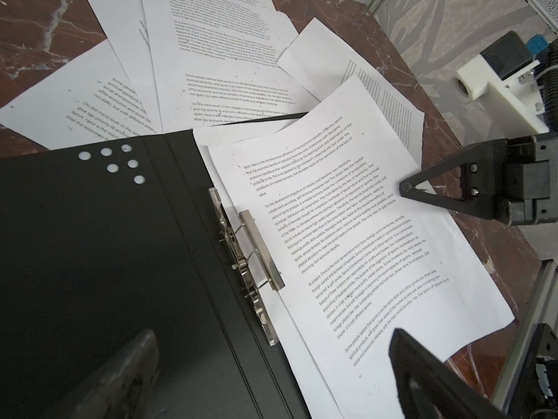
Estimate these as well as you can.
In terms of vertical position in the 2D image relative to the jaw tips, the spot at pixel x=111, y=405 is further down.
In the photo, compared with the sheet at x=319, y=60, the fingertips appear lower.
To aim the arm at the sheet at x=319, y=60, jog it 86 mm right and 121 mm up.
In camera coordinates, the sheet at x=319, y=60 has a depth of 404 mm.
